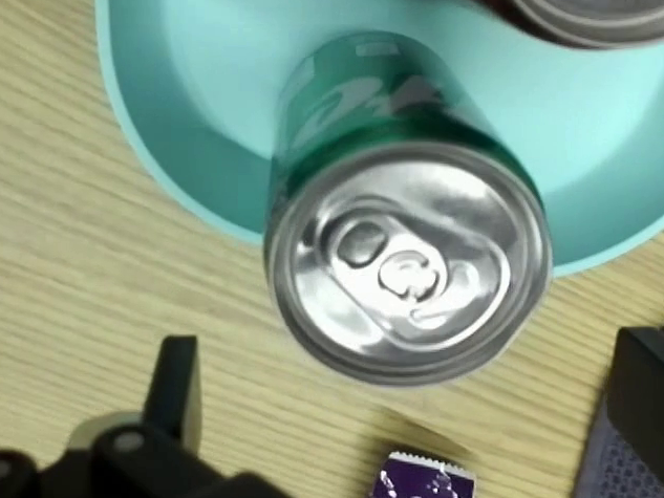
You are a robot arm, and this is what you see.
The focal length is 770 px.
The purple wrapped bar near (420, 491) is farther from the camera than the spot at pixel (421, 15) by 6 centimeters.
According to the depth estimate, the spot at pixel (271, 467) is 30 centimeters from the camera.
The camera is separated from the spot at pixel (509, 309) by 15 centimeters.
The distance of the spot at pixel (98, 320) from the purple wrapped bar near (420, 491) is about 14 centimeters.
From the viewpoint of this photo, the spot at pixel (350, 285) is 15 centimeters away.
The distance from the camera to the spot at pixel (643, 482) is 31 centimeters.
